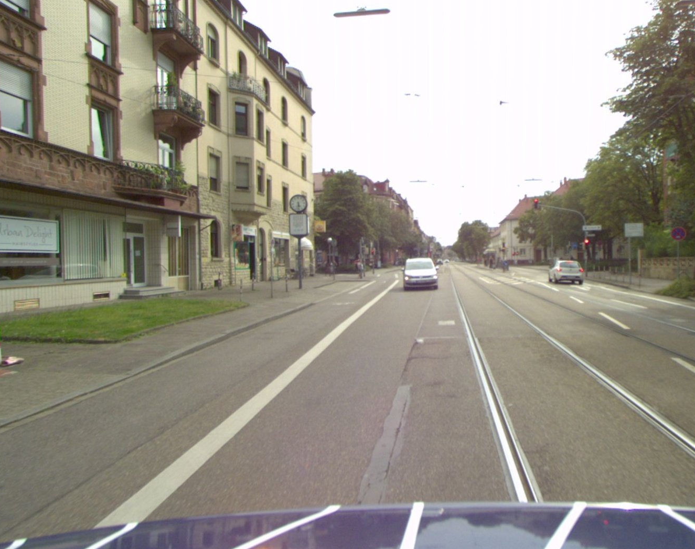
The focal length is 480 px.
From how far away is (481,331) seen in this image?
1112 centimetres

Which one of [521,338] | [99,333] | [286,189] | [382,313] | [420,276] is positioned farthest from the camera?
[286,189]

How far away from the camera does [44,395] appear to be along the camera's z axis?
702cm

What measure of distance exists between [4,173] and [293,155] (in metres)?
26.0

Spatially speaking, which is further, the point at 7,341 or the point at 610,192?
the point at 610,192

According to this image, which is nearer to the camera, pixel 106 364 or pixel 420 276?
pixel 106 364

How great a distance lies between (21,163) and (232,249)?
13.4m

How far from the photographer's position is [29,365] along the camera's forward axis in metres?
8.67

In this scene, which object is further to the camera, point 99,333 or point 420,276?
point 420,276

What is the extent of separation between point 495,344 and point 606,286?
75.4ft

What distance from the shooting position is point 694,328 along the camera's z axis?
33.7 ft

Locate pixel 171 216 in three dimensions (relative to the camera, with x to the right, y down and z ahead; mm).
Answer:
(-7447, -2556, 22380)

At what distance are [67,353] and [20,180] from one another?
26.6 ft

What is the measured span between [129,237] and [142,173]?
264 cm

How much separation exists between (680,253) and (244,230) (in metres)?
25.8

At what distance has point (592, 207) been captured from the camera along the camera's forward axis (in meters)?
43.8

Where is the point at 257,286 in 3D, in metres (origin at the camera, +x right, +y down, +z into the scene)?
(-4.89, 0.67, 28.78)

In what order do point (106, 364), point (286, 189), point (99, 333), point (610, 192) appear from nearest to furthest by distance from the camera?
point (106, 364)
point (99, 333)
point (286, 189)
point (610, 192)

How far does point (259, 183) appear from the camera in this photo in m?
29.6

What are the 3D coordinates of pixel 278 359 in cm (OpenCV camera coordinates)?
(-113, 150, 875)

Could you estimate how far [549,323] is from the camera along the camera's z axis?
11685 millimetres

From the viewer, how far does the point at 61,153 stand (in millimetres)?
16529

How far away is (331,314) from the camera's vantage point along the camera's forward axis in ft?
51.3
